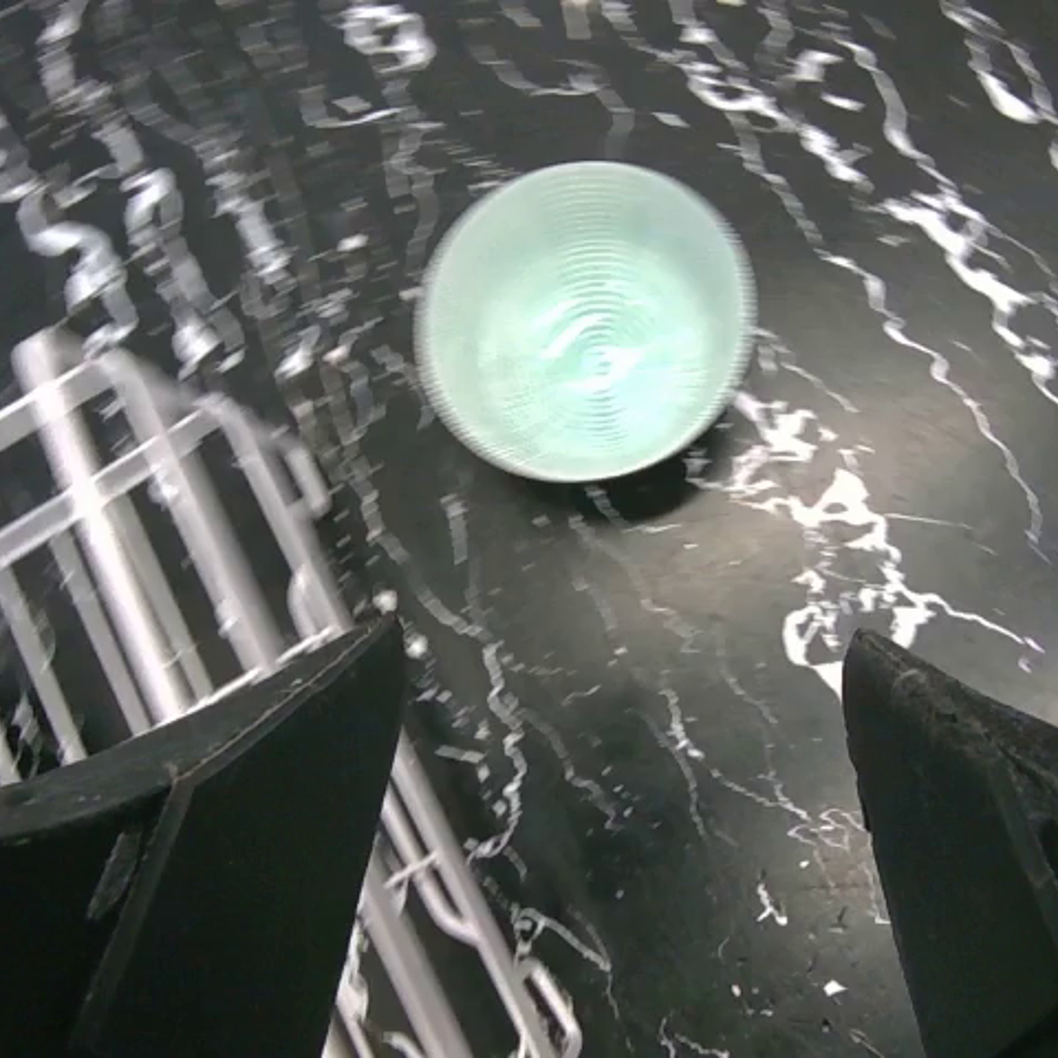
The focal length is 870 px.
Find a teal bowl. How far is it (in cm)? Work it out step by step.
Pixel: (585, 318)
Opposite edges: (417, 321), (752, 321)
Apparent size = 752 − 417 = 335 px
Real size ≈ 11.1 cm
Depth = focal length × real size / apparent size = 870 × 11.1 / 335 = 28.8 cm
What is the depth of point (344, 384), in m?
0.356
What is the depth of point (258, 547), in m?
0.351
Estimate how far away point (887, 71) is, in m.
0.345
